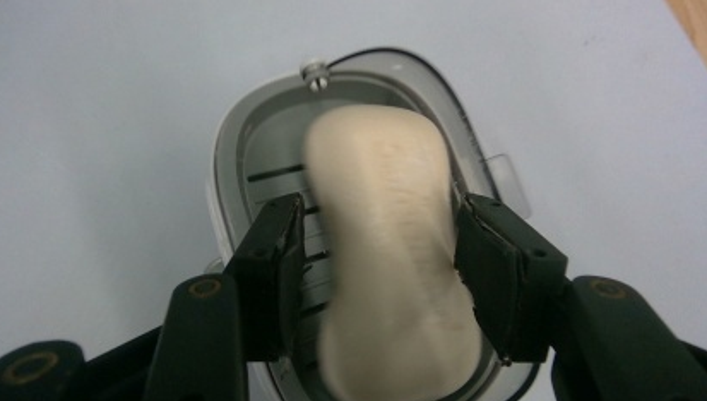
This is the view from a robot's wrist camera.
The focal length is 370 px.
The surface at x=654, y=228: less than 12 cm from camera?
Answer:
No
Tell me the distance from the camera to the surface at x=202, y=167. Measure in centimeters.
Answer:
Around 17.0 cm
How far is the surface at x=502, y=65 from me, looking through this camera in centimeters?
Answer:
Around 19.1 cm
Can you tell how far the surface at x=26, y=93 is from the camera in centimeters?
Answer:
Around 17.0 cm
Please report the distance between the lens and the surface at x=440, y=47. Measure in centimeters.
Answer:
Around 19.0 cm
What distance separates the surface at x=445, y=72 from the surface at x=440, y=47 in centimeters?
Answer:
Around 1.4 cm
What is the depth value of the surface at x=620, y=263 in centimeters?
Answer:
Around 17.6 cm
